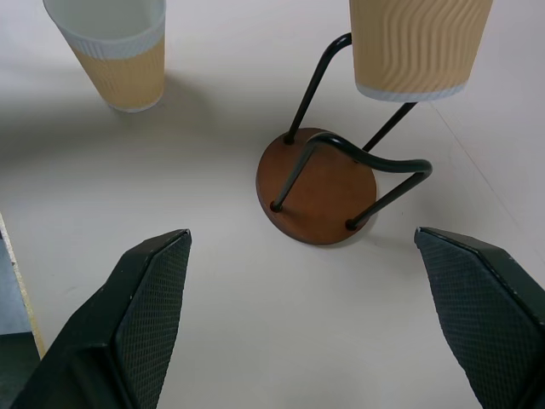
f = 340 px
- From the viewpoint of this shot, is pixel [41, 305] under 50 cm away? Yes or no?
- yes
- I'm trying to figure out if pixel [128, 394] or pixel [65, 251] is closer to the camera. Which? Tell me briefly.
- Pixel [128, 394] is closer.
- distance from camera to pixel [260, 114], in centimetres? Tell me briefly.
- The depth is 30.8 cm.
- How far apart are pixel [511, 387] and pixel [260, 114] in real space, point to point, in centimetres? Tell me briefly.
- Just about 27.6 cm.
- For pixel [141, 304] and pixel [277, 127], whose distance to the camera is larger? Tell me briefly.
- Pixel [277, 127] is the farther one.
